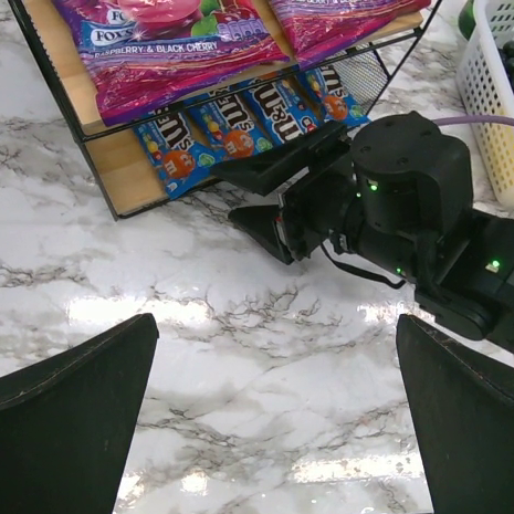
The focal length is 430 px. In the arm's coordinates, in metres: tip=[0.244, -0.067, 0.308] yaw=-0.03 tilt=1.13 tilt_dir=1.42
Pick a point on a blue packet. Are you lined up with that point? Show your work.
Blue packet: pixel (323, 82)
Spot straight below the gripper: (216, 360)
Offset right in the picture ≈ 0.100 m
Offset up in the picture ≈ 0.295 m
Picture right, in the arm's axes = (cos(yaw), sin(yaw)) = (cos(-0.03), sin(-0.03)) = (1.000, -0.030)
Picture up, in the arm's axes = (-sin(yaw), cos(yaw)) = (0.030, 1.000)
Move = offset right · picture right + offset up · picture up = 0.100 · (1.000, -0.030) + 0.295 · (0.030, 1.000) = (0.109, 0.292) m
New position = tip + move = (0.244, -0.067) + (0.109, 0.292) = (0.353, 0.225) m
Distance to move = √(0.109² + 0.292²) = 0.312 m
Lined up (within 0.02 m)? 0.312 ≥ 0.02, so no
